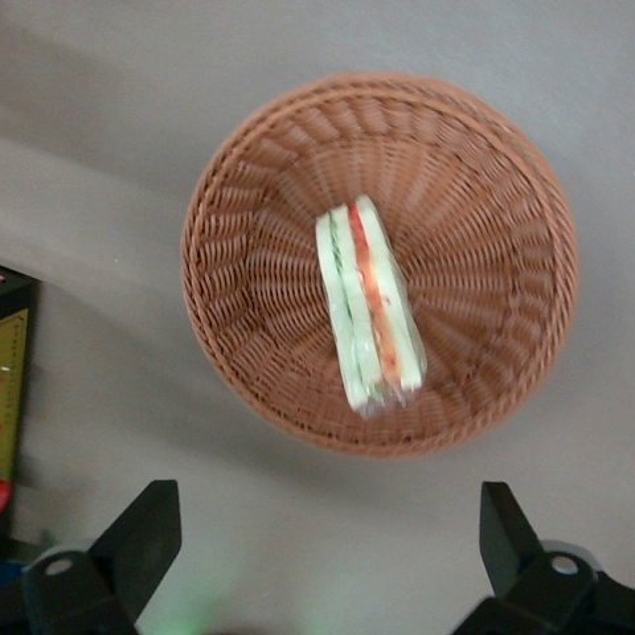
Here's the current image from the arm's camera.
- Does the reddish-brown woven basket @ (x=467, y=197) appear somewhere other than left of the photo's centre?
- yes
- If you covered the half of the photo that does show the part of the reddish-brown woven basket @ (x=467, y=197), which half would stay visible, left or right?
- left
